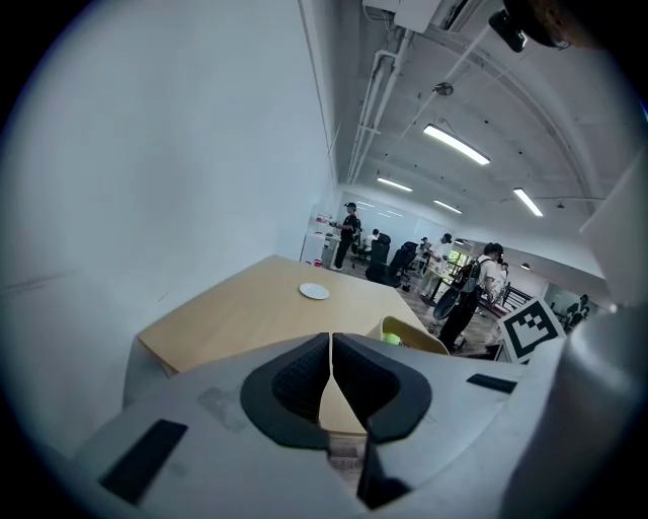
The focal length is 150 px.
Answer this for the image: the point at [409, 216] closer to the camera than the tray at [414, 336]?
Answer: No
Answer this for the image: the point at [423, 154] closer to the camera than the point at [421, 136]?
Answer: No
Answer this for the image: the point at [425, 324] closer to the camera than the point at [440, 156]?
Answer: Yes
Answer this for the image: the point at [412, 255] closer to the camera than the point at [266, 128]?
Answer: No
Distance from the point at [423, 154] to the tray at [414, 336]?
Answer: 467 cm
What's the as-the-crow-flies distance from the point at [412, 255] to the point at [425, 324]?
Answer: 120 cm
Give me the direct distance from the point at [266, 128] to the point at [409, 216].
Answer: 526 cm
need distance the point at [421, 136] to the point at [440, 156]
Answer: 86 cm
